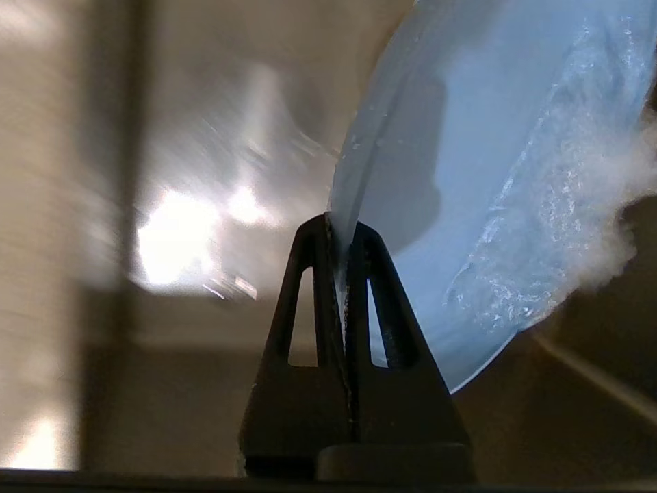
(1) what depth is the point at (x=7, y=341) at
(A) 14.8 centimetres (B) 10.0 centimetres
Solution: A
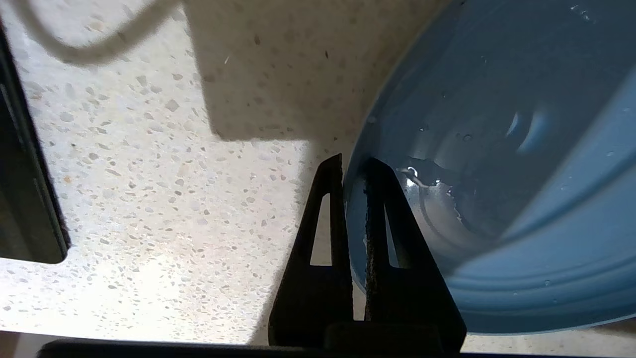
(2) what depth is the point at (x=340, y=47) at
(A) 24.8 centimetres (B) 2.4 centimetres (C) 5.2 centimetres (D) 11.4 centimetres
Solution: D
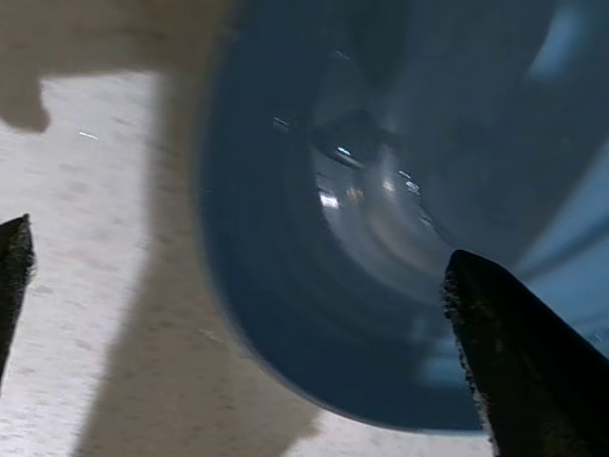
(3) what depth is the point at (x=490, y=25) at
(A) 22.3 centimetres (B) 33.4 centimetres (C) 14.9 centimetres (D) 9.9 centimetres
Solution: C
